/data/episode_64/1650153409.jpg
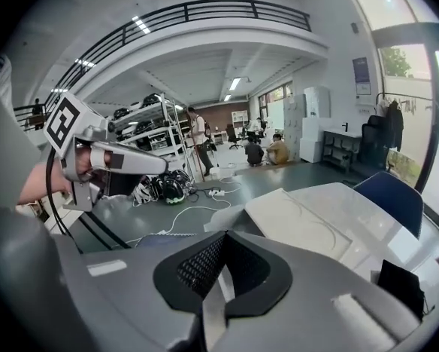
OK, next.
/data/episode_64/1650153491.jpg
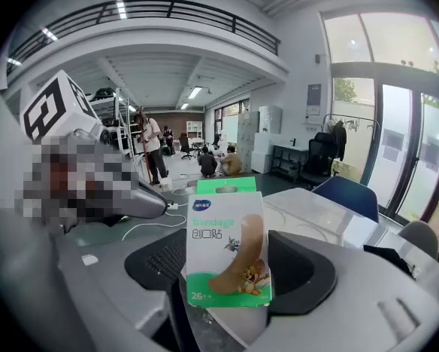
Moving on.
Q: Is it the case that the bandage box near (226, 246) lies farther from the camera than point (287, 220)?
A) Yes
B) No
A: B
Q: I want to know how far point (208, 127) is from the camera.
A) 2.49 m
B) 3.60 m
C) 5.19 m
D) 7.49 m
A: C
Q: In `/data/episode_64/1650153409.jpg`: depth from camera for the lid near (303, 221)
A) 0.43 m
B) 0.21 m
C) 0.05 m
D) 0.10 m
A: B
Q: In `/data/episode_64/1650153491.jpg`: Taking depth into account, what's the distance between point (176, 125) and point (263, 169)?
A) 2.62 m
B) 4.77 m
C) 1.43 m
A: B
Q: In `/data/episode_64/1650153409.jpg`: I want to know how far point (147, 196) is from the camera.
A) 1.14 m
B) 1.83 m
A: B
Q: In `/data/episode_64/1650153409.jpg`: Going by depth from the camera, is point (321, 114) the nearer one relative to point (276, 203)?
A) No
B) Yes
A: A
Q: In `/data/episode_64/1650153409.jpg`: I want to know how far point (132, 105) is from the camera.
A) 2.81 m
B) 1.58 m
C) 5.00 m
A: B
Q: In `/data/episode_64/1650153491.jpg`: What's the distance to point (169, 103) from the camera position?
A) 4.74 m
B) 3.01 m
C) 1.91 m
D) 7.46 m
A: A
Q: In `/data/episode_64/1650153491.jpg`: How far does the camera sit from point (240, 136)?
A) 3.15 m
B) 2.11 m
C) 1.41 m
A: A
